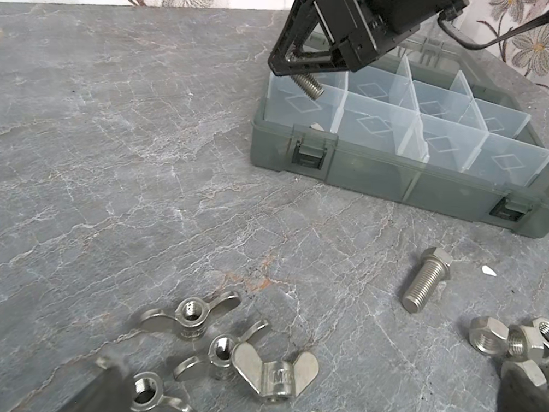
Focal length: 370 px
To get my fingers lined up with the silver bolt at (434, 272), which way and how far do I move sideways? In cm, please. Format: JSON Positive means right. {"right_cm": 9.5}
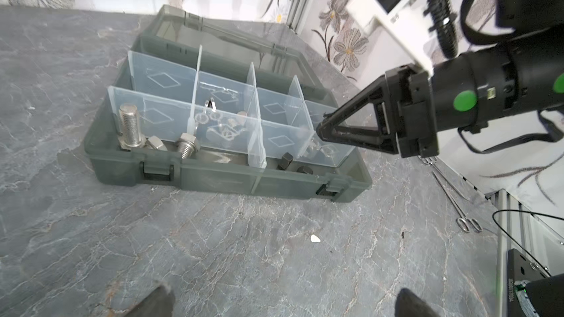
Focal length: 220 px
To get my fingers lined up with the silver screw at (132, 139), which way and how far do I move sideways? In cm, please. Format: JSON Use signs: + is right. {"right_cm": -14.3}
